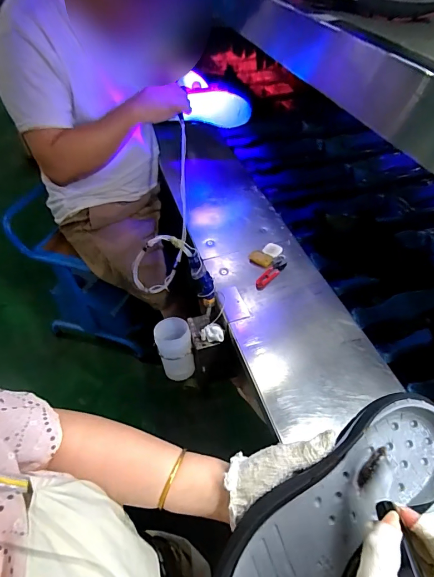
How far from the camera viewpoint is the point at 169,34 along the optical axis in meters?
1.084

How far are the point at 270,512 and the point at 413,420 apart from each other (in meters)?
0.168

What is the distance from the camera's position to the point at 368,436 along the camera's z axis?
33.8 centimetres

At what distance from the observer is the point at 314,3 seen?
670 millimetres

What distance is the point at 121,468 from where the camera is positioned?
361 millimetres

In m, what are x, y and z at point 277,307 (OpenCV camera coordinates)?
(0.124, 0.040, 0.717)

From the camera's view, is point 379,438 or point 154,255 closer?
point 379,438

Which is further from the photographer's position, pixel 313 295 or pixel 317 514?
pixel 313 295

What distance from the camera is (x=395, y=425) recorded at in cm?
34.6

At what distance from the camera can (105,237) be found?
1041 mm

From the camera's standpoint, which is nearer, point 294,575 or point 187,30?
point 294,575

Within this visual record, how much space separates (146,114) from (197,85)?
23.9cm

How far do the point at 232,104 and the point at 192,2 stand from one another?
0.293m

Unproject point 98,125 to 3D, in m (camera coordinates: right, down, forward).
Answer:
(-0.255, -0.357, 0.837)

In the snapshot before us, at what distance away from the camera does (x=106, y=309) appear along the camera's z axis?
131.8 cm

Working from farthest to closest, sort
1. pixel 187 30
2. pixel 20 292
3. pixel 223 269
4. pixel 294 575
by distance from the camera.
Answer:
pixel 20 292 > pixel 187 30 > pixel 223 269 > pixel 294 575

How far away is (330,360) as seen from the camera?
0.632 m

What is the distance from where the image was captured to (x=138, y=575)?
262mm

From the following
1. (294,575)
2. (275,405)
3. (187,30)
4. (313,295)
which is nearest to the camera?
(294,575)

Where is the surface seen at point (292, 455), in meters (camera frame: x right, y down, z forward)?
(0.075, 0.163, 0.340)

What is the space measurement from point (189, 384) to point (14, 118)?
28.42 inches

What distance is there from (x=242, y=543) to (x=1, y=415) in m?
0.229

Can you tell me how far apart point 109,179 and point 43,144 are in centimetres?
19.3
